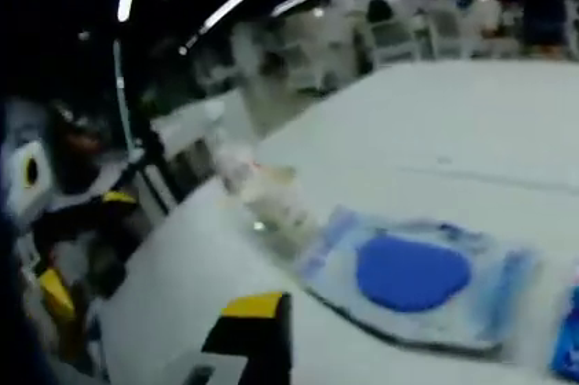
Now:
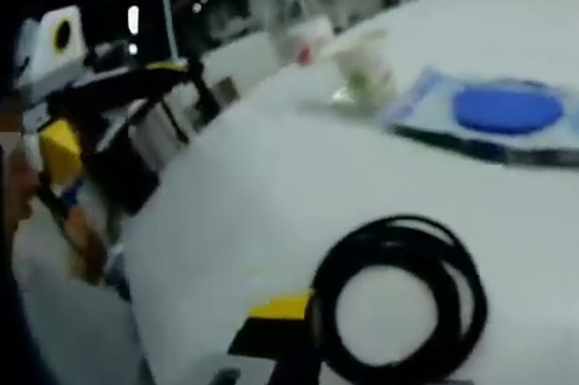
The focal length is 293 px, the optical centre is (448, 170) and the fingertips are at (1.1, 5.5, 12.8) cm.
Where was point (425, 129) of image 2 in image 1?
[325, 298]
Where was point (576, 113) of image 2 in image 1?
[486, 276]
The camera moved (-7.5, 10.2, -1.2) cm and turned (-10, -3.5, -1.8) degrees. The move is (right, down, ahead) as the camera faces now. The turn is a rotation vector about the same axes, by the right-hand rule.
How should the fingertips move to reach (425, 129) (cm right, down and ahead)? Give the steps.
Match in image 1: (325, 298)
Lens distortion: too large to triangulate
Depth by eye ≈ 25.5 cm
Right of the camera = (x - centre x) × depth / focal length = (425 - 448) × 25.5 / 293 = -2.0 cm
Down from the camera = (y - centre y) × depth / focal length = (129 - 170) × 25.5 / 293 = -3.6 cm
From the fingertips = (right, down, depth) - fingertips = (-2.0, -3.6, 25.5) - (1.1, 5.5, 12.8) = (-3.1, -9.1, 12.7) cm
Between the fingers? no
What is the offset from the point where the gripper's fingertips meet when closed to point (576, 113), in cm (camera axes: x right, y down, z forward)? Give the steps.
Match in image 1: (486, 276)
Lens distortion: too large to triangulate
Depth by eye ≈ 24.4 cm
Right of the camera ≈ 11.6 cm
Down from the camera ≈ -5.2 cm
From the fingertips = (right, down, depth) - fingertips = (11.6, -5.2, 24.4) - (1.1, 5.5, 12.8) = (10.5, -10.7, 11.6) cm
Between the fingers? no
